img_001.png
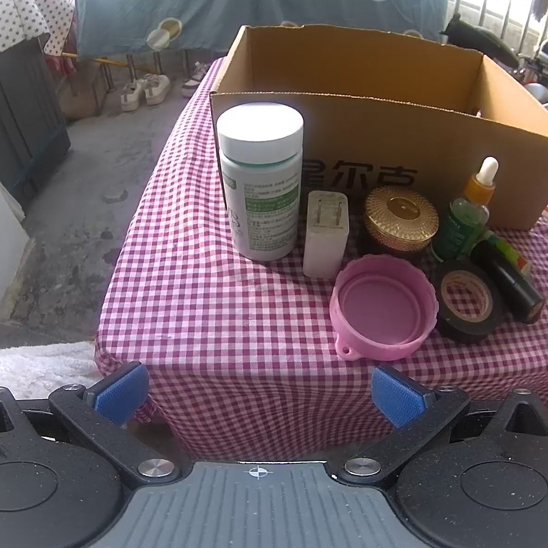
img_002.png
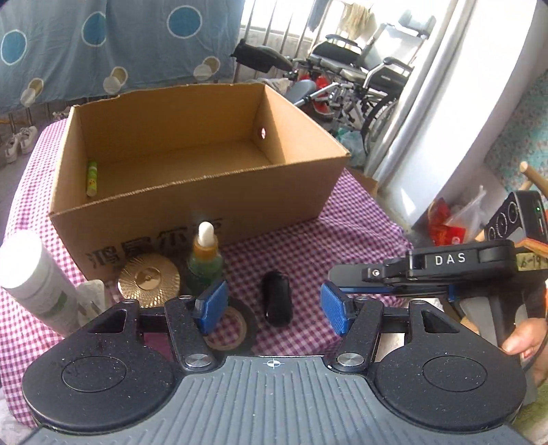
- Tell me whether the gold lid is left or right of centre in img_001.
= right
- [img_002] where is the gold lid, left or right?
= left
